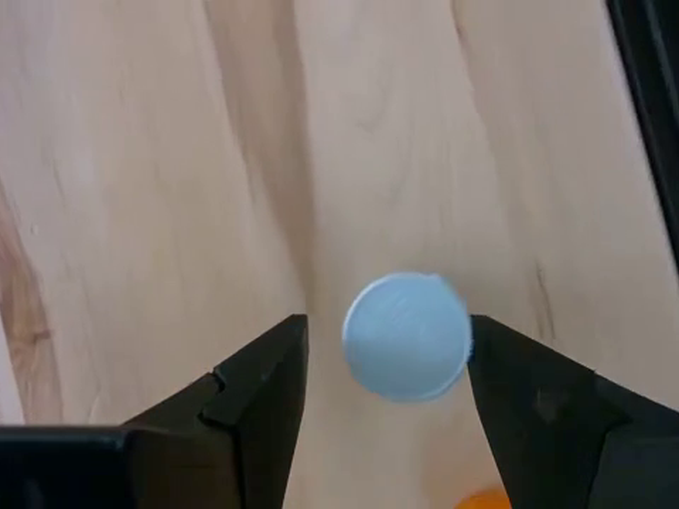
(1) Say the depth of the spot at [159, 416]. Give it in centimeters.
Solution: 6.1 cm.
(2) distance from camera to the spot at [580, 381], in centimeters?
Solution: 7.0 cm.
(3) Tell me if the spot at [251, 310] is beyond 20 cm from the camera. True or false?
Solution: False.
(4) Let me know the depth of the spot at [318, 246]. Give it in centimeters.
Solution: 15.5 cm.
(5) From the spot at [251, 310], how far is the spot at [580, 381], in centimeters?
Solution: 10.9 cm.
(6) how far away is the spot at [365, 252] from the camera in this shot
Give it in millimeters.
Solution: 154 mm.
